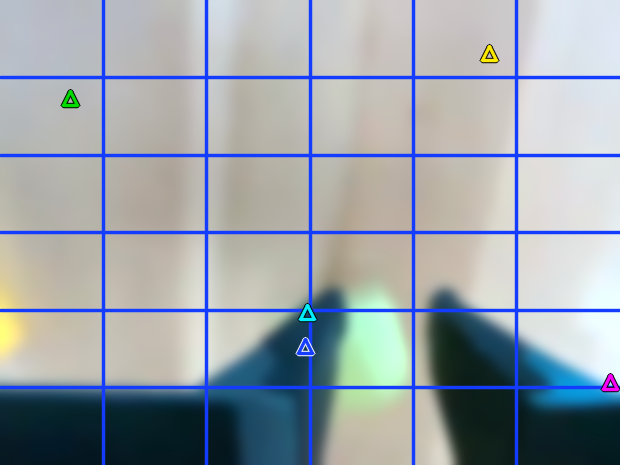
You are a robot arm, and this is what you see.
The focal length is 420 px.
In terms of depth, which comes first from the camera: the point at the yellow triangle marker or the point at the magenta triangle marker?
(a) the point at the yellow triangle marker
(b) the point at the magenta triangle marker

(a)

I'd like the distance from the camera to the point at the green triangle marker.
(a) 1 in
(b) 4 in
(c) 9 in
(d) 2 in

(b)

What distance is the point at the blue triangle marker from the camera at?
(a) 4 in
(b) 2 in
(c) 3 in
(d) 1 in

(c)

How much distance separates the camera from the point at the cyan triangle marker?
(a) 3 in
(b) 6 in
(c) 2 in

(a)

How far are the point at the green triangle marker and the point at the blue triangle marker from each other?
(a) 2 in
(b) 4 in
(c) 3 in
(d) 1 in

(b)

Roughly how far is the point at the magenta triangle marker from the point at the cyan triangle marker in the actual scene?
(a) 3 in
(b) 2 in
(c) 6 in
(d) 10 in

(c)

